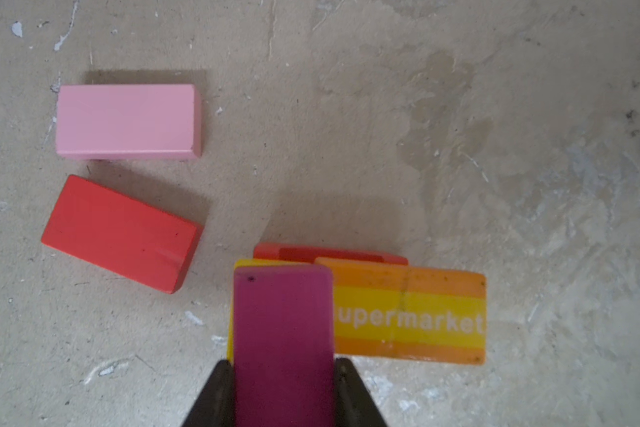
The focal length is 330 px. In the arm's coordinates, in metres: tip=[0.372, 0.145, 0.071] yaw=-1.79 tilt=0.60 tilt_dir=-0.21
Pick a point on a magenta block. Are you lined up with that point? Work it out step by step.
Magenta block: pixel (284, 407)
Spot straight below the gripper: (276, 381)
Offset right in the picture ≈ 0.002 m
Offset up in the picture ≈ -0.003 m
Picture right, in the arm's axes = (cos(yaw), sin(yaw)) = (cos(-1.79), sin(-1.79)) = (-0.217, -0.976)
Picture up, in the arm's axes = (-sin(yaw), cos(yaw)) = (0.976, -0.217)
Move = offset right × picture right + offset up × picture up = 0.002 × (-0.217, -0.976) + (-0.003) × (0.976, -0.217) = (-0.003, -0.001) m
New position = tip + move = (0.372, 0.145) + (-0.003, -0.001) = (0.369, 0.144) m
Distance to move = √((-0.003)² + (-0.001)²) = 0.003 m
Lined up (within 0.02 m)? 0.003 < 0.02, so yes
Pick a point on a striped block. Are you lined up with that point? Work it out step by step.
Striped block: pixel (408, 310)
Spot straight below the gripper: (276, 381)
Offset right in the picture ≈ 0.044 m
Offset up in the picture ≈ 0.014 m
Picture right, in the arm's axes = (cos(yaw), sin(yaw)) = (cos(-1.79), sin(-1.79)) = (-0.217, -0.976)
Picture up, in the arm's axes = (-sin(yaw), cos(yaw)) = (0.976, -0.217)
Move = offset right × picture right + offset up × picture up = 0.044 × (-0.217, -0.976) + 0.014 × (0.976, -0.217) = (0.004, -0.046) m
New position = tip + move = (0.372, 0.145) + (0.004, -0.046) = (0.376, 0.099) m
Distance to move = √(0.004² + (-0.046)²) = 0.046 m
Lined up (within 0.02 m)? 0.046 ≥ 0.02, so no
